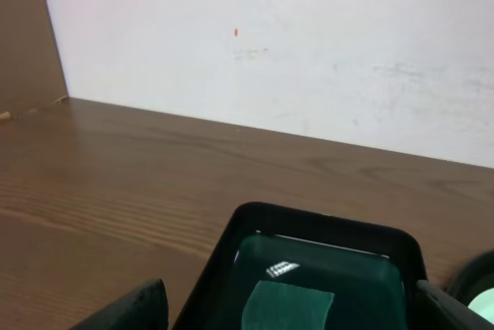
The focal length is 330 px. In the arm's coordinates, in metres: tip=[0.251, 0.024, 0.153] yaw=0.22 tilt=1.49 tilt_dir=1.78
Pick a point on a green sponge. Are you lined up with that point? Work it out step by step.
Green sponge: at (287, 308)
Where the gripper would land if it went straight down: below the picture
Offset right in the picture: about 0.016 m
Offset up in the picture: about 0.110 m
Picture right, in the arm's axes = (cos(yaw), sin(yaw)) = (cos(0.22), sin(0.22)) = (0.976, 0.218)
Picture up, in the arm's axes = (-sin(yaw), cos(yaw)) = (-0.218, 0.976)
Move = offset right * picture right + offset up * picture up = 0.016 * (0.976, 0.218) + 0.110 * (-0.218, 0.976) = (-0.008, 0.111) m
Target = tip + move = (0.251, 0.024) + (-0.008, 0.111) = (0.243, 0.135) m
Distance to move = sqrt((-0.008)^2 + 0.111^2) = 0.111 m
Lined up (within 0.02 m)? 0.111 >= 0.02, so no
